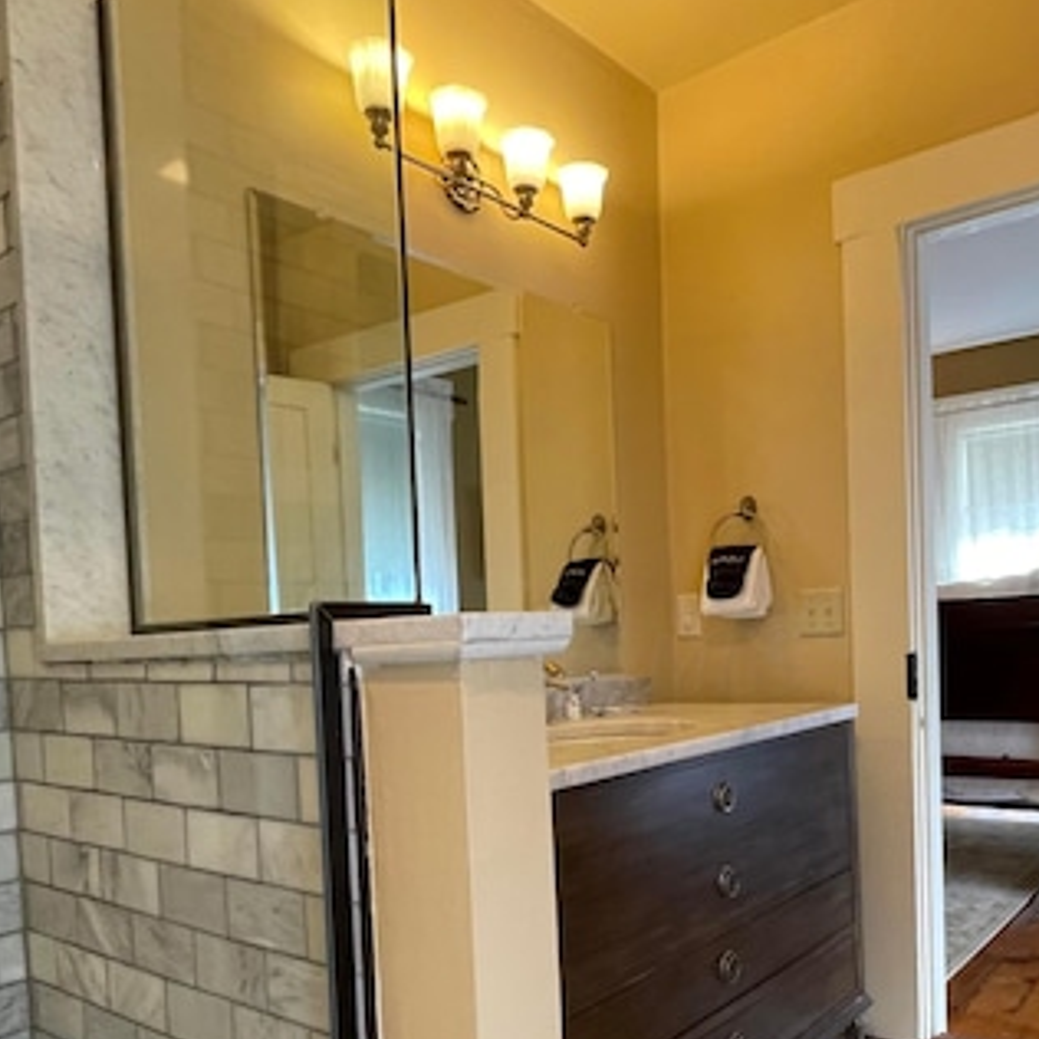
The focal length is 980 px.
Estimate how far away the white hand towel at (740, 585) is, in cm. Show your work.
Edge pixels: (736, 542), (736, 620)
Actual span ~ 19.5 cm
Apparent span = 620 - 542 = 78 px
Depth = focal length * actual span / apparent span = 980 * 19.5 / 78 = 245.0 cm
